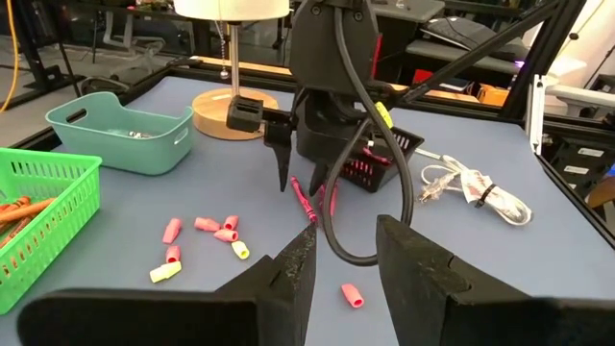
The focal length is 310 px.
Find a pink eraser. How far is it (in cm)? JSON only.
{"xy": [349, 289], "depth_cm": 27.5}
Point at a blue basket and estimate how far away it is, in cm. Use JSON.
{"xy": [99, 135], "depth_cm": 34.9}
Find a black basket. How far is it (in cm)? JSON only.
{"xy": [366, 172], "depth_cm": 38.6}
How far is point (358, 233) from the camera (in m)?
0.343
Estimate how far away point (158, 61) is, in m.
2.869
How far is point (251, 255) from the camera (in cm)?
30.3
